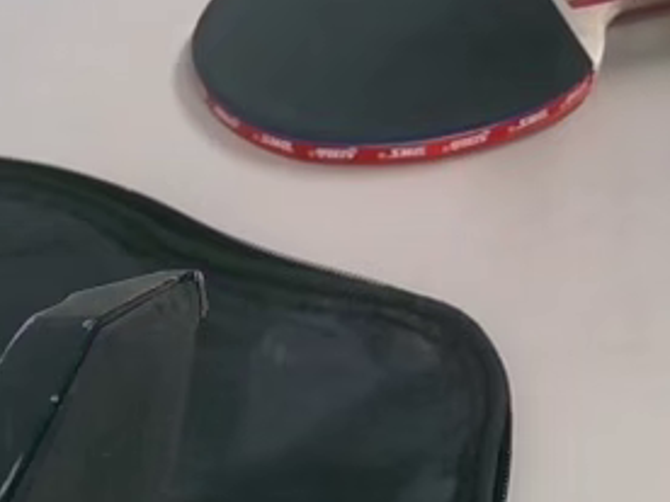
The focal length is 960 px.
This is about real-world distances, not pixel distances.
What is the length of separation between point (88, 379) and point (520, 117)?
0.286 metres

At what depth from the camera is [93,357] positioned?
76 millimetres

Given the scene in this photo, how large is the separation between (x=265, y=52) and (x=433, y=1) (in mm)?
74

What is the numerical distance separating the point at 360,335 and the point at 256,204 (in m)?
0.076

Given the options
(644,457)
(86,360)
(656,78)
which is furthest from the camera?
(656,78)

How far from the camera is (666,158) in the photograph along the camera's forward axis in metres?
0.329

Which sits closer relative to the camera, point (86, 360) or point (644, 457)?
point (86, 360)

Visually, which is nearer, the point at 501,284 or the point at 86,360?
the point at 86,360

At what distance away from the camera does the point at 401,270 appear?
30.8cm

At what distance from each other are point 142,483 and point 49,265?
0.241 meters

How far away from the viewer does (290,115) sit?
1.161 ft

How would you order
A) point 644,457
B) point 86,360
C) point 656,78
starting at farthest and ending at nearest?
1. point 656,78
2. point 644,457
3. point 86,360

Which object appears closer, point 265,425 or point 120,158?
point 265,425

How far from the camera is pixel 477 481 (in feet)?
0.803

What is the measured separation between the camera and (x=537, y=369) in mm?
276

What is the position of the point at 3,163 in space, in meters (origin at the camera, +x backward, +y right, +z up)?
(-0.343, -0.114, 0.031)

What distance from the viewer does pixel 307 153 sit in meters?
0.345

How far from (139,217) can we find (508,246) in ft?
0.398

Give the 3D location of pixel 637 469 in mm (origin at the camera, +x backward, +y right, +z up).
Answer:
(-250, 81, -59)

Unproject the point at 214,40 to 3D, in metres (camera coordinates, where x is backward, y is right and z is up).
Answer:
(-0.391, -0.048, 0.086)

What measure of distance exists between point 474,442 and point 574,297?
2.56 inches

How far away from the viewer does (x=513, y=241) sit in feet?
1.017

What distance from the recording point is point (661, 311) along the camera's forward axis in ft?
0.931
